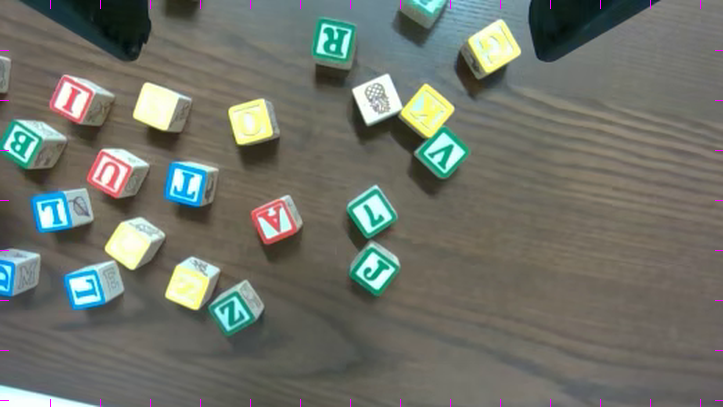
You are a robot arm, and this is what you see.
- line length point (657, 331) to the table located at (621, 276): 2.3 inches
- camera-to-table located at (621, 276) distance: 15.3 inches
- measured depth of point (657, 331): 15.5 inches
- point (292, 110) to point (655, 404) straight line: 15.9 inches
